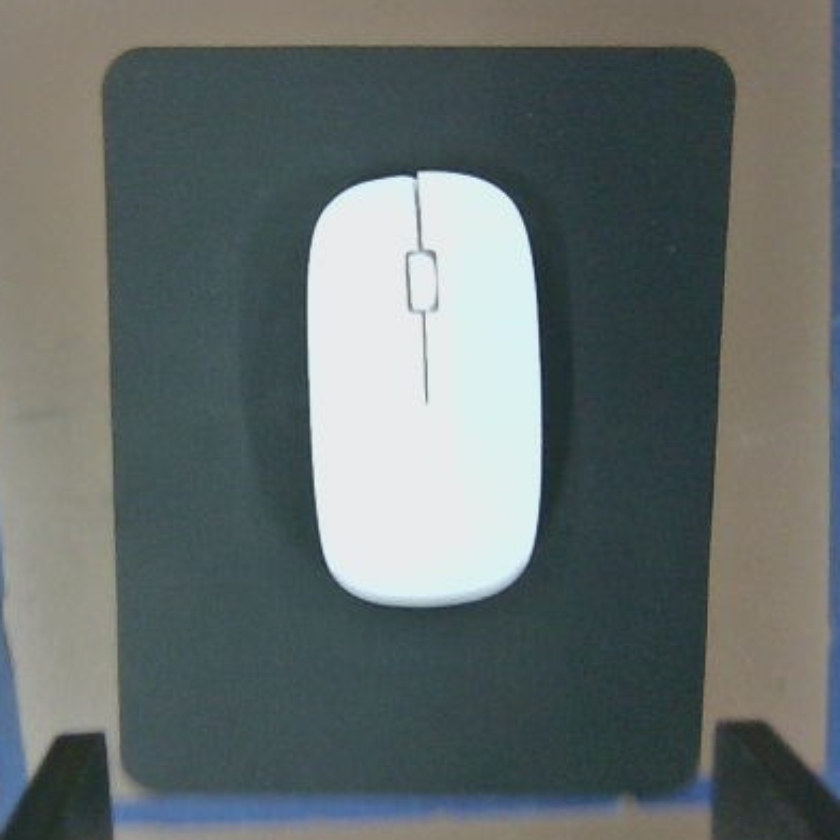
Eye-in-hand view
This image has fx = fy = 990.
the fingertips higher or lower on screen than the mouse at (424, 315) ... Lower
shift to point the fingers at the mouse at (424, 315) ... Right 1.1 centimetres, up 6.6 centimetres
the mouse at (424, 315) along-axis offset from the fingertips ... 9.7 centimetres
